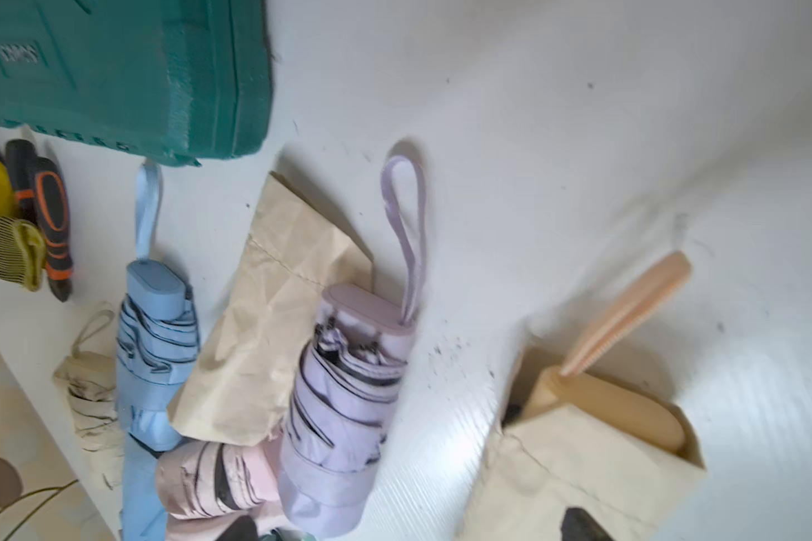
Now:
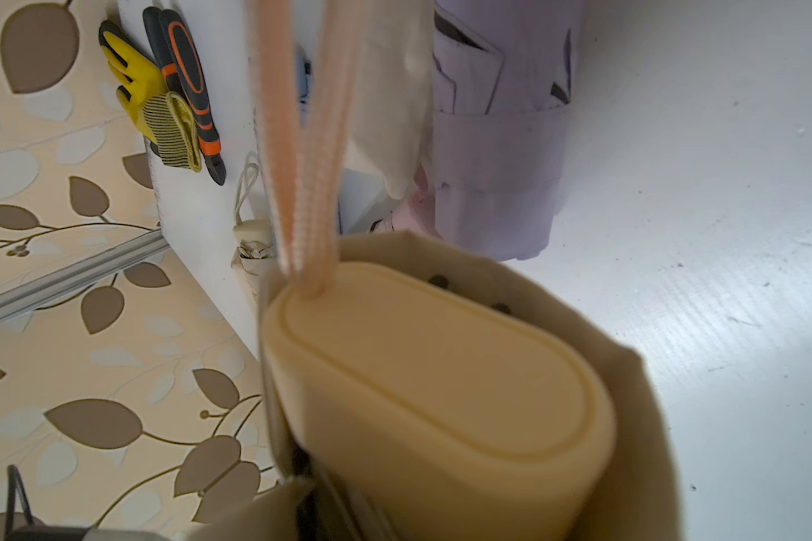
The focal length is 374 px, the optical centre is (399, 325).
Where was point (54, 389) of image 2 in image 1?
out of view
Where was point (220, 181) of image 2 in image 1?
[63, 298]
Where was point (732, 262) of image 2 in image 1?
out of view
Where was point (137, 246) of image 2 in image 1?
out of view
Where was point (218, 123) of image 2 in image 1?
[75, 258]
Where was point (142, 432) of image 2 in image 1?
out of view
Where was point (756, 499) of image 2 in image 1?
out of view
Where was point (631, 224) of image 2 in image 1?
[410, 524]
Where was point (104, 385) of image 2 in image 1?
out of view
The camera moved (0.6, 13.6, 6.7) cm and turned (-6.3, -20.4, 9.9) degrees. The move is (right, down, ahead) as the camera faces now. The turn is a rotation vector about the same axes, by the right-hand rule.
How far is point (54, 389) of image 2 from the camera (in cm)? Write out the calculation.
In image 1: out of view, so can't triangulate
Depth by eye: about 69.2 cm
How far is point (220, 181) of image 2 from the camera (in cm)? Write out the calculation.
In image 1: (63, 298)
Lens distortion: small, but non-square pixels can throw off triangulation
Depth by eye: about 44.6 cm
